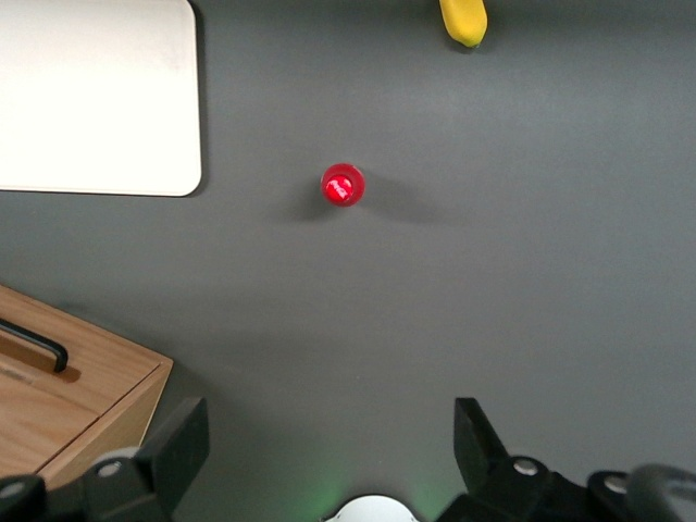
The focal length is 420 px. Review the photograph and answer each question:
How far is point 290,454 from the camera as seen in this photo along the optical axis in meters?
0.700

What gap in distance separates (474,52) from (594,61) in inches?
6.45

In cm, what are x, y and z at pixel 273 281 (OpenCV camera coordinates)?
(-12.0, 2.9, 63.4)

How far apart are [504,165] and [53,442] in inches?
26.45

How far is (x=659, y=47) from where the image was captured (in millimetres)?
560

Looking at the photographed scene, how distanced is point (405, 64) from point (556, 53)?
20.5cm

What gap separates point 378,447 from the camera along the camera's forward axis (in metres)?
0.696

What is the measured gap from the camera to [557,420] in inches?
26.87

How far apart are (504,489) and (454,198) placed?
0.549 metres

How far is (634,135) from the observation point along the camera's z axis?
0.585m

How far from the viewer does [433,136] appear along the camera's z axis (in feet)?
1.927

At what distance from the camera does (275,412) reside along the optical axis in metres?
0.683

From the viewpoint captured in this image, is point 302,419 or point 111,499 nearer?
point 111,499

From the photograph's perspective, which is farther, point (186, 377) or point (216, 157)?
point (186, 377)

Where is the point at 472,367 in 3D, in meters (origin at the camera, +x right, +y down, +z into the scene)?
(0.189, 0.167, 0.663)

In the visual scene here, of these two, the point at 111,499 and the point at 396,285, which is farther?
the point at 396,285

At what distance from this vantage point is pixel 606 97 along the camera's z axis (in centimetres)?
57.4

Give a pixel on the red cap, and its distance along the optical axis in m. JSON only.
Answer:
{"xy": [343, 183], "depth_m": 0.468}
